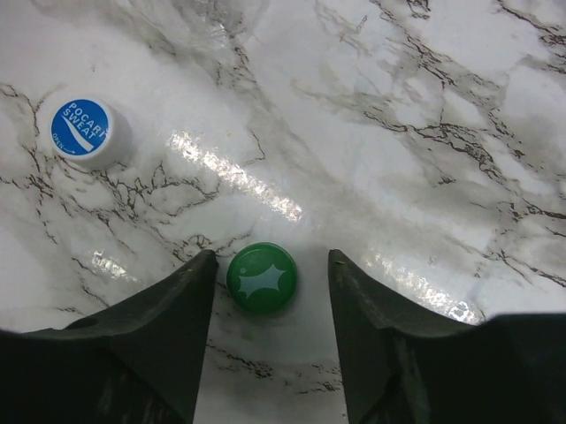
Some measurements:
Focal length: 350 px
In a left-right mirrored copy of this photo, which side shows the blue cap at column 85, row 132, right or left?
right
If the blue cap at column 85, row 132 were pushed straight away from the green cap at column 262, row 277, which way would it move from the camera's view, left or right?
left
